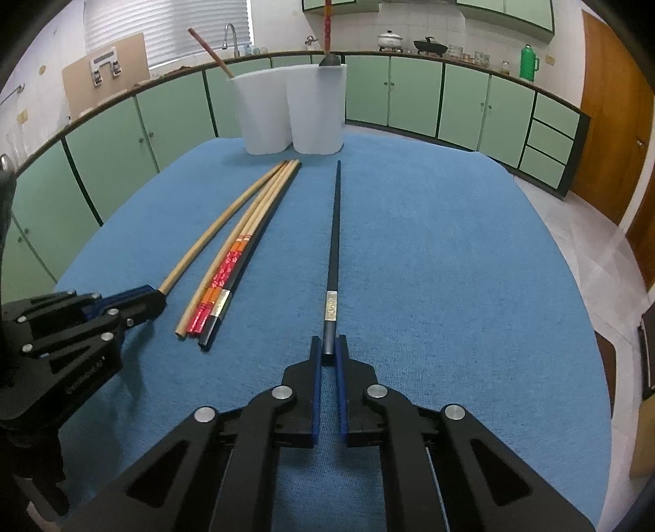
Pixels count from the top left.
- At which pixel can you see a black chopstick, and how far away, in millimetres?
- (334, 237), 180 mm
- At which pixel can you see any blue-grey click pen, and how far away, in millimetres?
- I'd need a view that shows the blue-grey click pen, and this one doesn't.
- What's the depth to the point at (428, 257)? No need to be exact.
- roughly 169 mm
